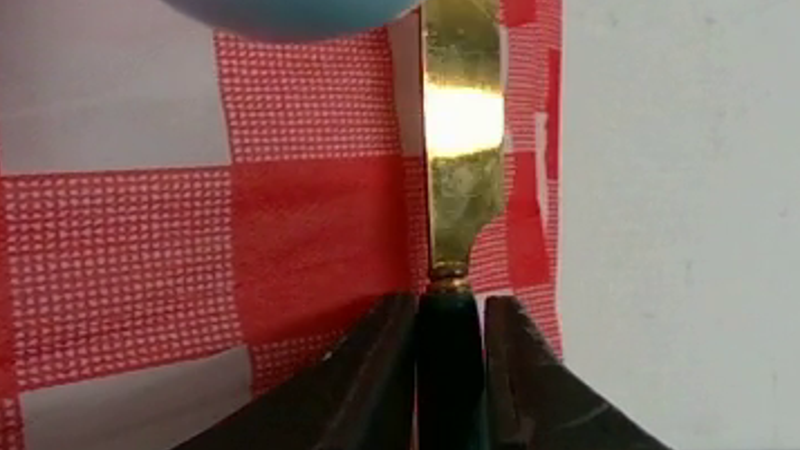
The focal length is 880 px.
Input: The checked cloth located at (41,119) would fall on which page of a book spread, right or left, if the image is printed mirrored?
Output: right
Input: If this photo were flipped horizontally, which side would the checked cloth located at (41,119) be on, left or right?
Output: right
